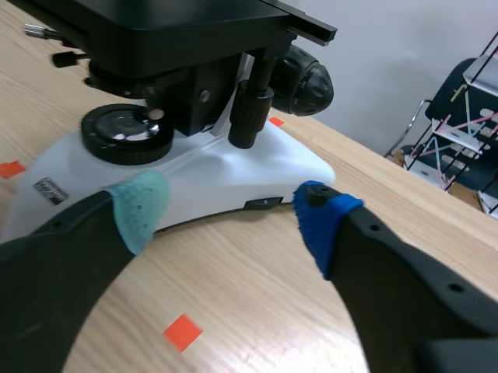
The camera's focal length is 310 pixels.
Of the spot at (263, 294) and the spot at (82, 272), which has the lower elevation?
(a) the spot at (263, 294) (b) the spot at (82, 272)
(a)
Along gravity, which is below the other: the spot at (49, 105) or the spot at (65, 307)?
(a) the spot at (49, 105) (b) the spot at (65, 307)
(a)
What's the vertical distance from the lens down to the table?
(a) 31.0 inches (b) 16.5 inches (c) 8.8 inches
(c)
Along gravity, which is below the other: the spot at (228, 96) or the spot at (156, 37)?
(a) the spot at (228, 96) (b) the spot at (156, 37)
(a)
